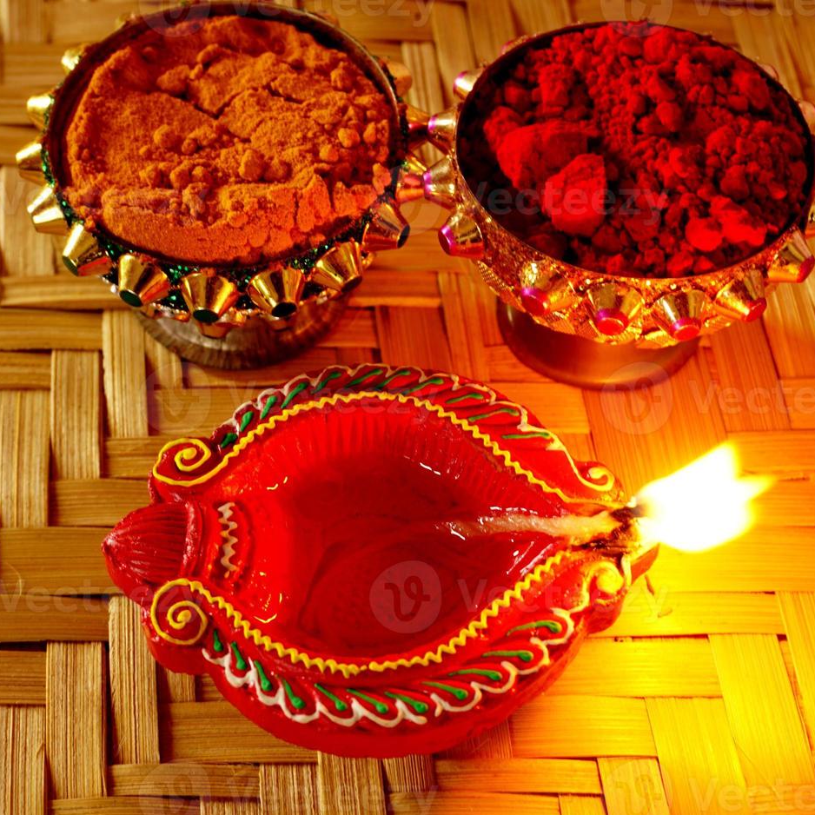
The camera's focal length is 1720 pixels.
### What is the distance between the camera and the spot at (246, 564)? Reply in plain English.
0.283 meters.

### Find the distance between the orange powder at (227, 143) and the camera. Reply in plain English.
Maybe 0.316 meters.

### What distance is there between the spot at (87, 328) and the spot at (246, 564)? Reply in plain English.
approx 0.084 meters

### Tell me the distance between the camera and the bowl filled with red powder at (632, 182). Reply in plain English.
That's 0.310 meters.

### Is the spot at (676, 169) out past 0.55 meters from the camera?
No.

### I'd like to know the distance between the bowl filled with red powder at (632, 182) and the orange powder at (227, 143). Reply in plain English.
Roughly 0.075 meters.

